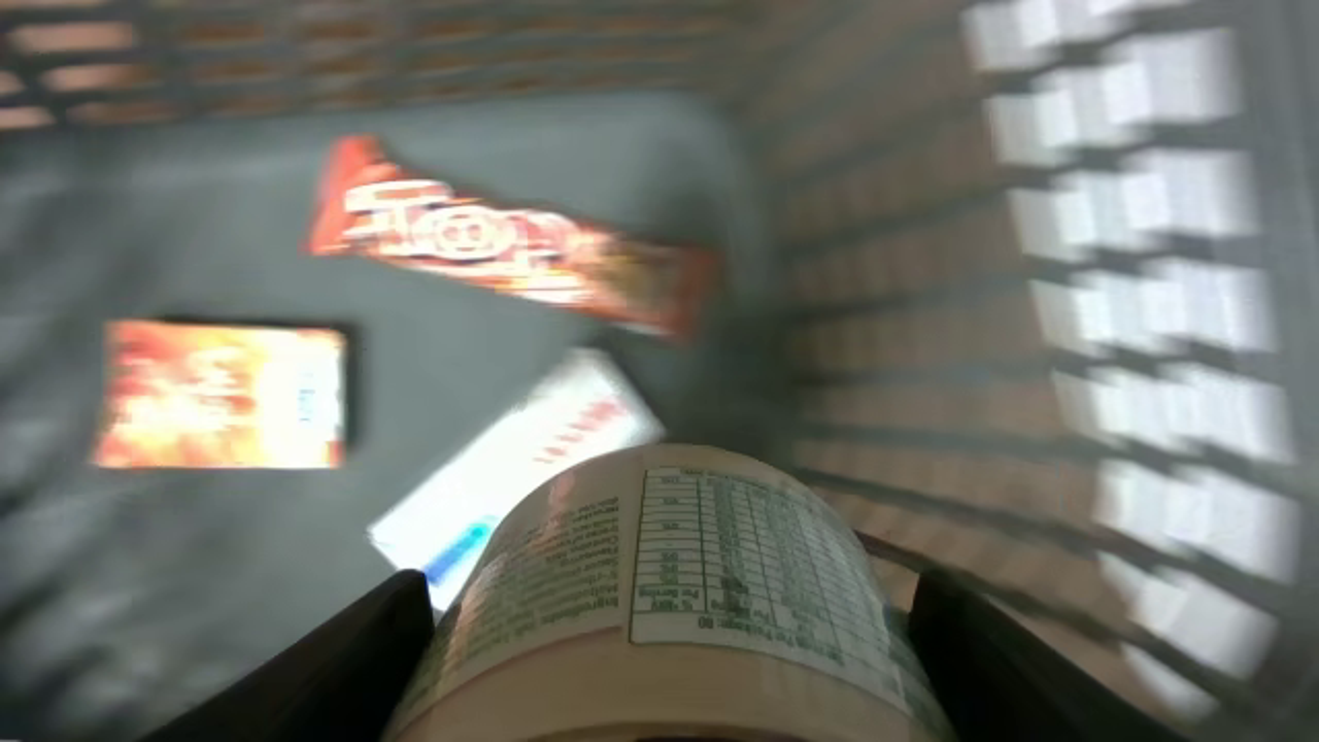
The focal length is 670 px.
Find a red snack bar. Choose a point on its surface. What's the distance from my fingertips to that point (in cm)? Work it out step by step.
Where the fingertips would meet: at (657, 608), depth ≈ 9.5 cm
Red snack bar: at (396, 217), depth ≈ 27.5 cm
Ahead = object depth - fingertip depth = 27.5 - 9.5 = 18.0 cm
Right of the fingertips ≈ -10.9 cm
Down from the fingertips ≈ -9.7 cm
Distance = √(ahead² + right² + down²) = √(18.0² + (-10.9)² + (-9.7)²) = 23.2 cm
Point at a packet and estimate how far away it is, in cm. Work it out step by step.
Pixel: (227, 392)
Edges: (217, 466), (219, 325)
Apparent size = √((219 - 217)² + (466 - 325)²) = 141 px
Real size ≈ 5.1 cm
Distance from the camera = focal length × real size / apparent size = 670 × 5.1 / 141 = 24.2 cm
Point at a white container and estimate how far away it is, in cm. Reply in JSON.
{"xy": [670, 611], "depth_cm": 6.7}
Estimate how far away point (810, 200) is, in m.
0.34
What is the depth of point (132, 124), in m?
0.24
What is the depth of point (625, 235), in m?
0.33
